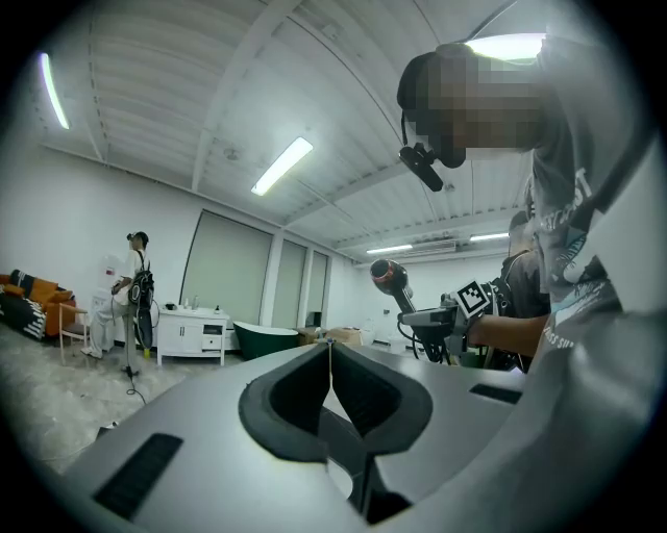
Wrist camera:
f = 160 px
Ranking the point at (303, 183) and the hair dryer at (391, 280) by depth, the farther comes out as the point at (303, 183).
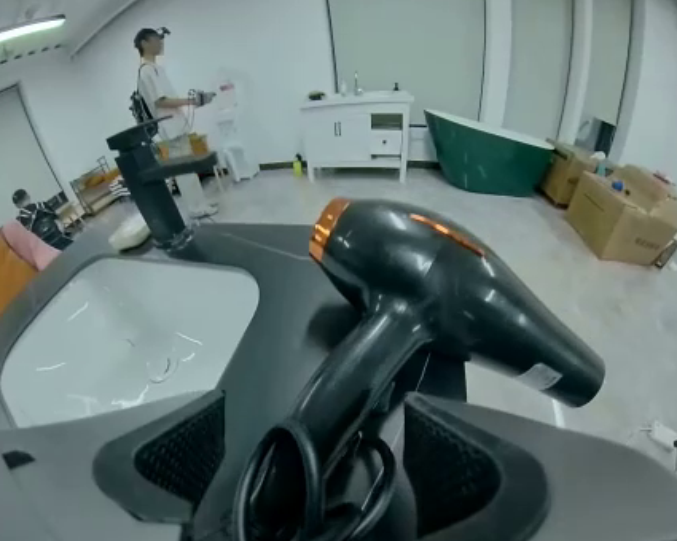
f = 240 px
Ranking the point at (101, 215) and the point at (367, 126) by depth, the farther comes out as the point at (101, 215).
